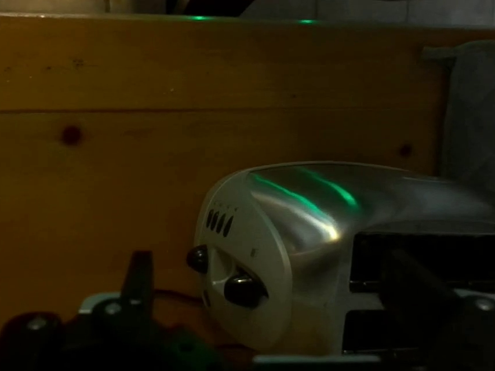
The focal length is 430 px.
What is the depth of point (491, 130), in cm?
45.6
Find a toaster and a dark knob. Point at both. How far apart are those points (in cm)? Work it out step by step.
Toaster: at (304, 221), depth ≈ 27.3 cm
Dark knob: at (244, 290), depth ≈ 27.2 cm
Difference in the image plane ≈ 5.9 cm
Depth difference = 27.3 − 27.2 = 0.1 cm
Distance = √(difference in the image plane² + depth difference²) = √(5.9² + 0.1²) = 5.9 cm
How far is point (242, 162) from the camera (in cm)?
42.0
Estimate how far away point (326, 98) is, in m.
0.423
